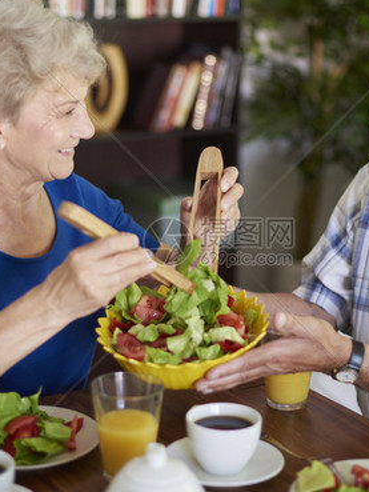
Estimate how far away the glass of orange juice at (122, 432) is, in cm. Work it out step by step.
Opposite edges: (111, 372), (111, 478)
Real size ≈ 13.9 cm
Apparent size = 478 - 372 = 106 px
Focal length ≈ 870 px
Depth = focal length × real size / apparent size = 870 × 13.9 / 106 = 114.1 cm
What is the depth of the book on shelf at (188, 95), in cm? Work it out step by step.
Opposite edges: (198, 62), (176, 128)
Real size ≈ 27.5 cm
Apparent size = √((198 - 176)² + (128 - 62)²) = 70 px
Depth = focal length × real size / apparent size = 870 × 27.5 / 70 = 341.8 cm
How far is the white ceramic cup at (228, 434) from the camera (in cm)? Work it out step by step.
Opposite edges: (186, 427), (262, 427)
Real size ≈ 9.7 cm
Apparent size = 262 - 186 = 76 px
Depth = focal length × real size / apparent size = 870 × 9.7 / 76 = 111.0 cm
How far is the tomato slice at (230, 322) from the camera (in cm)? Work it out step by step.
Opposite edges: (217, 317), (246, 333)
Real size ≈ 5.1 cm
Apparent size = √((246 - 217)² + (333 - 317)²) = 33 px
Depth = focal length × real size / apparent size = 870 × 5.1 / 33 = 134.5 cm
